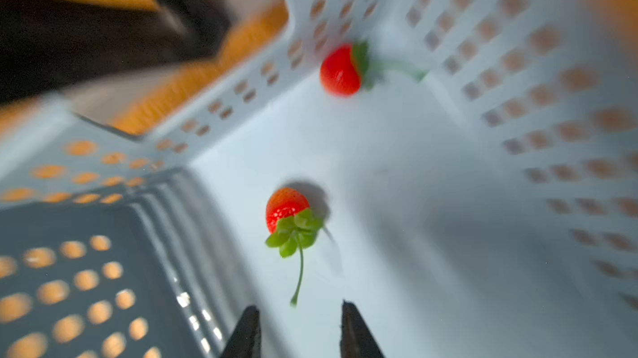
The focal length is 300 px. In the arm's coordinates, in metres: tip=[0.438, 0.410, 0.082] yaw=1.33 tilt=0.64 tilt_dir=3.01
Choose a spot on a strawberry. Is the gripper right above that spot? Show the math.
Strawberry: at (294, 225)
Spot straight below the gripper: (300, 274)
Offset right in the picture ≈ -0.002 m
Offset up in the picture ≈ 0.024 m
Picture right, in the arm's axes = (cos(yaw), sin(yaw)) = (cos(1.33), sin(1.33)) = (0.238, 0.971)
Picture up, in the arm's axes = (-sin(yaw), cos(yaw)) = (-0.971, 0.238)
Move = offset right * picture right + offset up * picture up = -0.002 * (0.238, 0.971) + 0.024 * (-0.971, 0.238) = (-0.024, 0.004) m
New position = tip + move = (0.438, 0.410) + (-0.024, 0.004) = (0.414, 0.414) m
Distance to move = sqrt((-0.024)^2 + 0.004^2) = 0.024 m
Lined up (within 0.02 m)? 0.024 >= 0.02, so no
